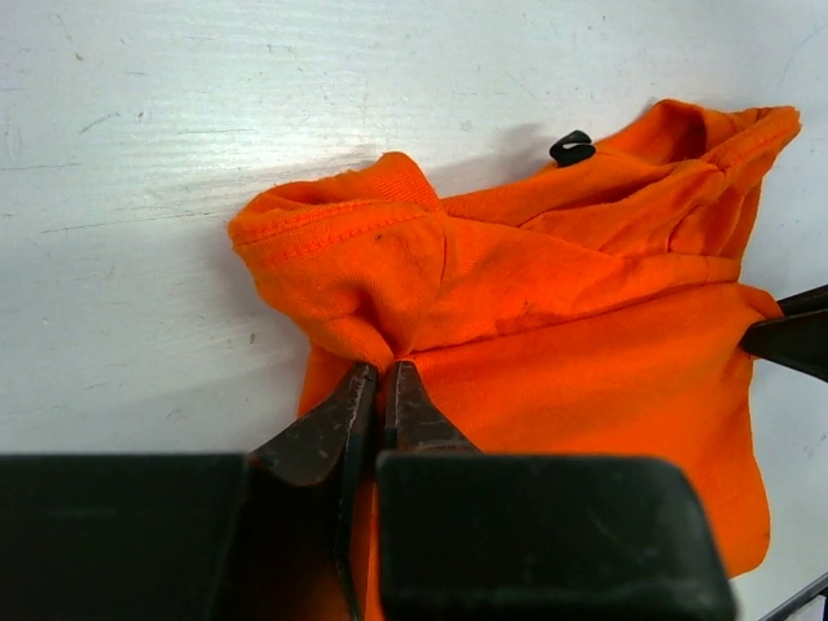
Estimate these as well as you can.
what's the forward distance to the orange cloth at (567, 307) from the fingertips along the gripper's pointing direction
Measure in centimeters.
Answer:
4.4 cm
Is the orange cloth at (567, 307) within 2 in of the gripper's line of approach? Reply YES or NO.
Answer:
NO
